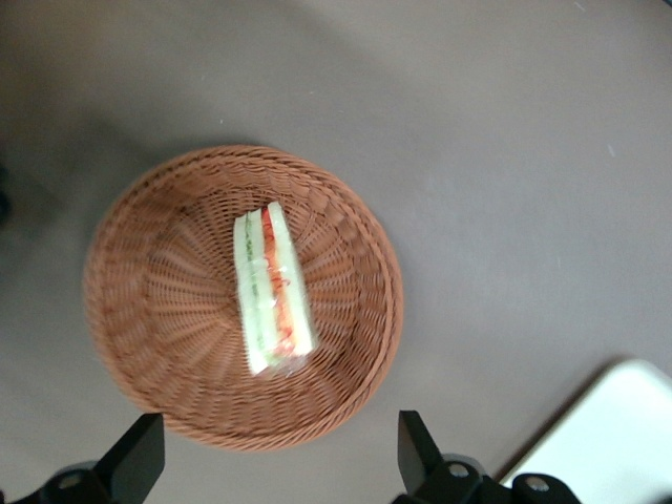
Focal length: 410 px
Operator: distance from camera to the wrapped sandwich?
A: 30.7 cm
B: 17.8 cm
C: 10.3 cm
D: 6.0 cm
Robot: A
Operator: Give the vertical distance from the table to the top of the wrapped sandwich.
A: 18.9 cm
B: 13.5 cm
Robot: B
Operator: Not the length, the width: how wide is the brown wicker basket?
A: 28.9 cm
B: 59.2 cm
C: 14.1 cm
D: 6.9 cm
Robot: A
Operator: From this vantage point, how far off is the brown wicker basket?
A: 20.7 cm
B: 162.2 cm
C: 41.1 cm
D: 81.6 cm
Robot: C
